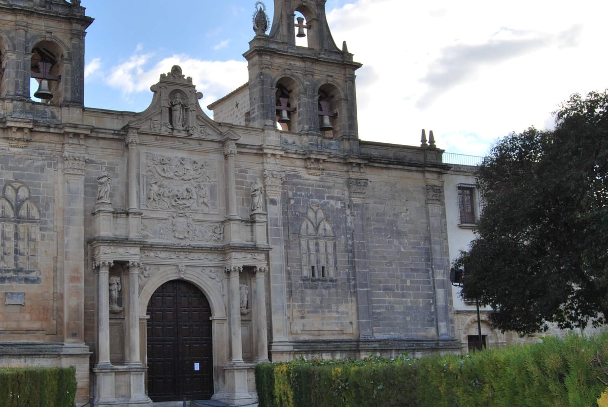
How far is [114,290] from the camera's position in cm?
2187

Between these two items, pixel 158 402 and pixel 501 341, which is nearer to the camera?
pixel 158 402

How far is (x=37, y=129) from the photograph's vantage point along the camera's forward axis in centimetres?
2152

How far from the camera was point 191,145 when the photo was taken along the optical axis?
2386 centimetres

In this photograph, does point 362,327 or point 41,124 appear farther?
point 362,327

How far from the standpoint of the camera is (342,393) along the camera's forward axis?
8707 millimetres

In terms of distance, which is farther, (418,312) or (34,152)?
(418,312)

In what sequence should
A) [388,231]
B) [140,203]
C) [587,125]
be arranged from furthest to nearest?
[388,231] → [140,203] → [587,125]

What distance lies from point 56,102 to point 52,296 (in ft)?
18.8

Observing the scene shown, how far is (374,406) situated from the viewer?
7.40 m

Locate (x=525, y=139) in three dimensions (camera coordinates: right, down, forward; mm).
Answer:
(6087, -1783, 23074)

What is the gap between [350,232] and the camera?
26.1 metres

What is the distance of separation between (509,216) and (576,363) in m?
18.5

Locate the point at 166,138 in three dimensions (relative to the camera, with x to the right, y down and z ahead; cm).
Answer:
(-406, -192, 2347)

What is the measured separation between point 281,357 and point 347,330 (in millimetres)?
2718

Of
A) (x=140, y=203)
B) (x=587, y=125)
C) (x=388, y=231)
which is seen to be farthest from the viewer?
(x=388, y=231)

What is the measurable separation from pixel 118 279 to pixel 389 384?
16.1 meters

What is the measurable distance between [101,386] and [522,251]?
11.9 m

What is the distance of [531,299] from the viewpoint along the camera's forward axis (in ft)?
76.2

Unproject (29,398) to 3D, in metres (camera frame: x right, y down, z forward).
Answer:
(-4.20, 2.99, 12.06)

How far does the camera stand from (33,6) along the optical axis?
2235 cm

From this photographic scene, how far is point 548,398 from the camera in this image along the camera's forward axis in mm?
4429

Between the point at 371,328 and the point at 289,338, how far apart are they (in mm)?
2989
